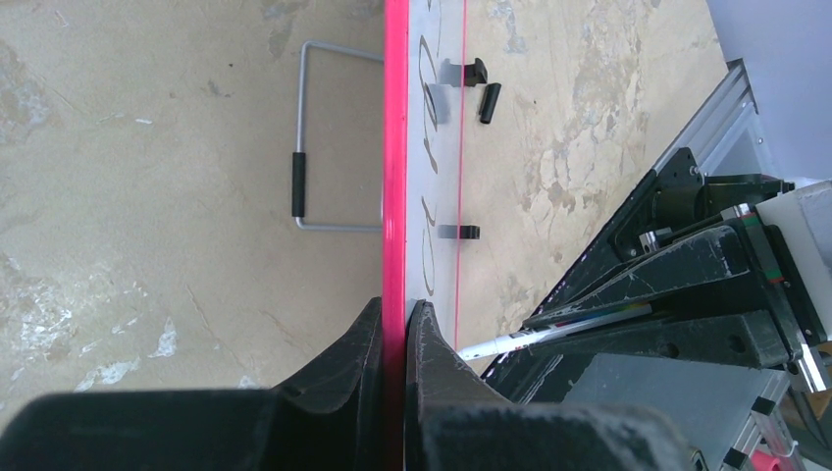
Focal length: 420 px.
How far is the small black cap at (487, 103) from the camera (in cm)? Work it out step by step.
Physical size ≈ 4.1 cm
Edges: (482, 123), (494, 83)
Apparent size = sqrt((494 - 482)^2 + (123 - 83)^2) = 42 px
Depth = focal length * physical size / apparent size = 420 * 4.1 / 42 = 41.0 cm
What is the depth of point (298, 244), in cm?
35.1
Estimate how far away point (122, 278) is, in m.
0.293
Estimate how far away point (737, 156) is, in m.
0.669
